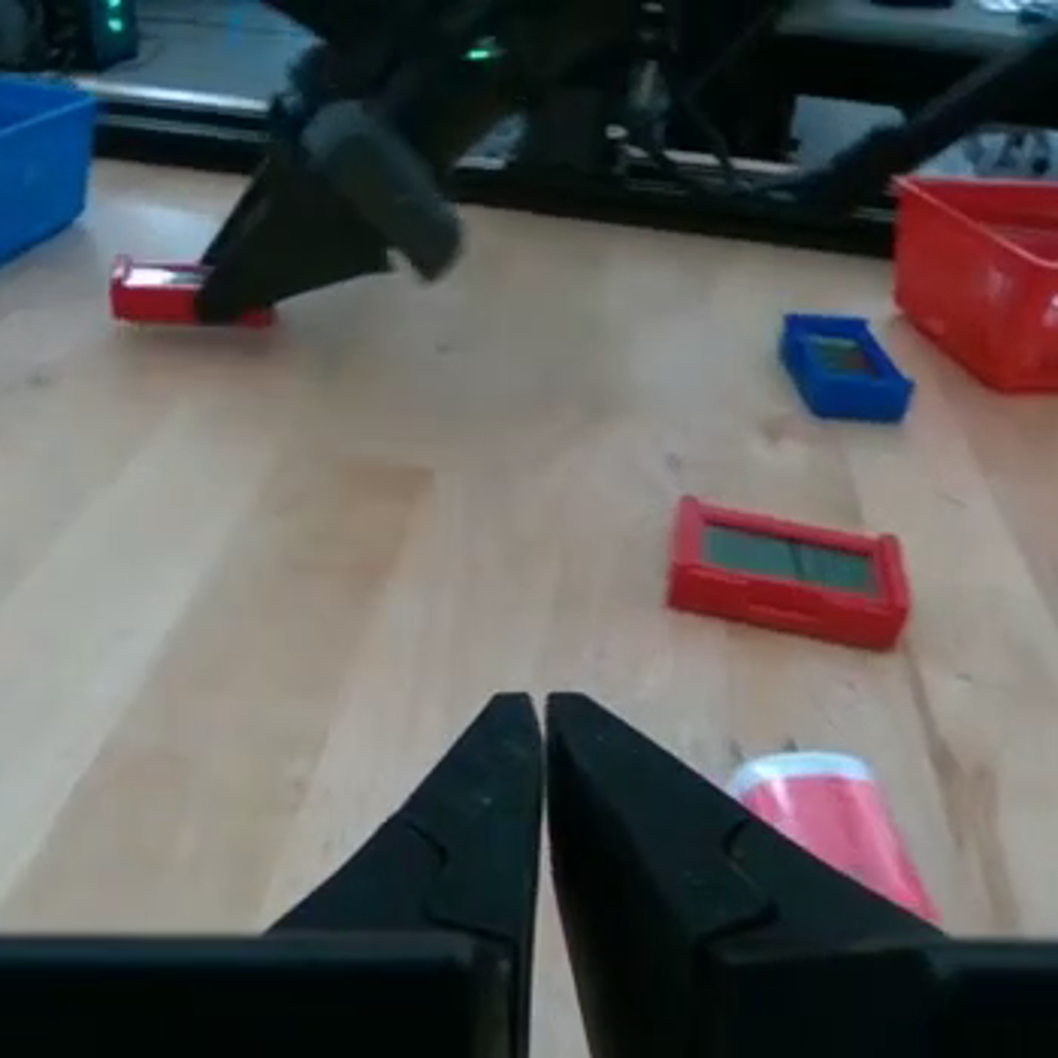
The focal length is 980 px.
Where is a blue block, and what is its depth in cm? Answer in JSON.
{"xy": [863, 391], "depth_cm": 36.2}
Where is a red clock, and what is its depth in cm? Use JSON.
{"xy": [769, 572], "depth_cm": 26.4}
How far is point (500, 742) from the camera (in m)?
0.090
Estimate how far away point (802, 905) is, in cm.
6.1
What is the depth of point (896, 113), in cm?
82.4
